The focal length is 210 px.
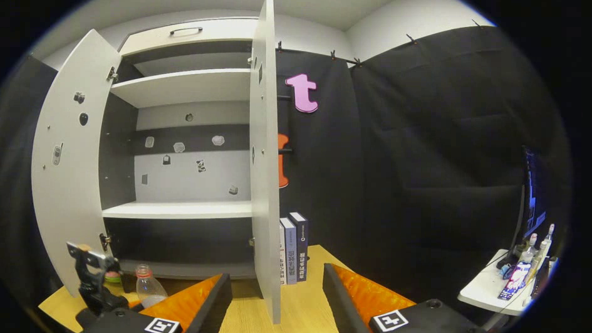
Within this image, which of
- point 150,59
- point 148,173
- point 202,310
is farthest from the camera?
point 148,173

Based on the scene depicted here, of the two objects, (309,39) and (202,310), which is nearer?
(202,310)

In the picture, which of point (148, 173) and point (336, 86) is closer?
point (148, 173)

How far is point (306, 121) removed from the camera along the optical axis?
1.10 m

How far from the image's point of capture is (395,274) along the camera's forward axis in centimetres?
96.6

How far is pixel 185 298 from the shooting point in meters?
0.08

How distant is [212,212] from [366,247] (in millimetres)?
1070

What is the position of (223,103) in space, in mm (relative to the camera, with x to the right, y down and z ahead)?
(-295, -306, 764)

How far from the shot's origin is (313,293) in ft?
1.93

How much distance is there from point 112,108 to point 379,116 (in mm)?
1347

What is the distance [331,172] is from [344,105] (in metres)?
0.51

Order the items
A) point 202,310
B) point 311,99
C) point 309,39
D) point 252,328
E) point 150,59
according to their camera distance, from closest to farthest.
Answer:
point 202,310 < point 252,328 < point 150,59 < point 311,99 < point 309,39

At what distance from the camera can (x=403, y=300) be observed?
75 mm

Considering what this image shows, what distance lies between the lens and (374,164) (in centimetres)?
117.9

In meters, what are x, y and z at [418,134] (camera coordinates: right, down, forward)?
(0.678, -0.216, 0.952)

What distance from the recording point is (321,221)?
110.3 cm

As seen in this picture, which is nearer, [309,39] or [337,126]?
[337,126]

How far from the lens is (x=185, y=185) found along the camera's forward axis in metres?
0.70

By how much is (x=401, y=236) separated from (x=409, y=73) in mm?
1086

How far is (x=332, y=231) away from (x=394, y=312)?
113.7 cm

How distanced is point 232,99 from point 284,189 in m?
0.57

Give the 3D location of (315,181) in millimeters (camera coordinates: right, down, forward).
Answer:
(108, 93, 1099)

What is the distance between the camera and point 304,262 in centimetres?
67.5
